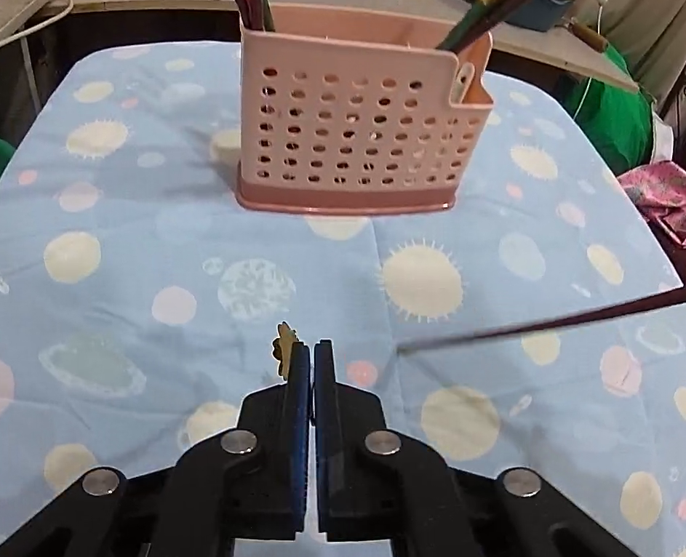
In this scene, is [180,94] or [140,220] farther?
[180,94]

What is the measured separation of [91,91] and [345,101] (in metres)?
0.321

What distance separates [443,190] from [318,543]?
0.924 feet

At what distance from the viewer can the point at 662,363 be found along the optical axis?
31.9 cm

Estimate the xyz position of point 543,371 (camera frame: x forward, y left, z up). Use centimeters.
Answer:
(29.7, -14.5, -6.9)

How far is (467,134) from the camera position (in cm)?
32.1

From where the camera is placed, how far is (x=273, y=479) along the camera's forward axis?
7.5 centimetres

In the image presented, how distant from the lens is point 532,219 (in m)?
0.392

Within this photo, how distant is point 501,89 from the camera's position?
1.840ft

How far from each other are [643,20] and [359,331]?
138.3 cm

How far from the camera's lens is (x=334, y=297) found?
0.306 metres

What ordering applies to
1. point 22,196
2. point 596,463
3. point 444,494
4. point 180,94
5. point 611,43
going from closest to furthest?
point 444,494 → point 596,463 → point 22,196 → point 180,94 → point 611,43

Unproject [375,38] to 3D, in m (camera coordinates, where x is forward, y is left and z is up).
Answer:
(0.297, -0.026, 0.177)

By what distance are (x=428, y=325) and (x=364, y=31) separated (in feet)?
0.710

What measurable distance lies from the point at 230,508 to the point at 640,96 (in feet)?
4.168

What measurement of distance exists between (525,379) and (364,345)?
0.118m

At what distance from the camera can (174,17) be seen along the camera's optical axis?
540 millimetres

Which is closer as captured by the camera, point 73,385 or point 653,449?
point 73,385

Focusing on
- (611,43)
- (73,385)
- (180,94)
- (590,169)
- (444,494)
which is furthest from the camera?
(611,43)

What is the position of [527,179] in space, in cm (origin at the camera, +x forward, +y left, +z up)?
(43.1, -19.4, 10.0)

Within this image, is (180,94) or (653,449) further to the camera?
(180,94)

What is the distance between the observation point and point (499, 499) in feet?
0.219

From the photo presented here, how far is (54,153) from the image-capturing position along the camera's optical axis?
1.108ft
